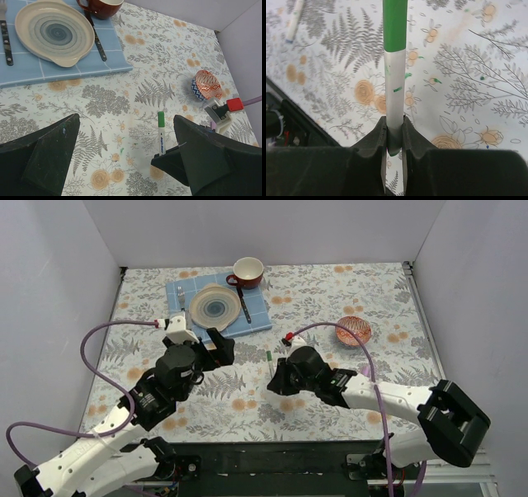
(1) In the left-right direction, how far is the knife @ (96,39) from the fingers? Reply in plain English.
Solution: The lateral move that lines the hand up with the knife @ (96,39) is 9.3 cm left.
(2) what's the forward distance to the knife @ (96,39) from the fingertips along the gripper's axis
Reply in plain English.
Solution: Depth-wise, along the approach, the knife @ (96,39) lies in front of the fingers by 35.3 cm.
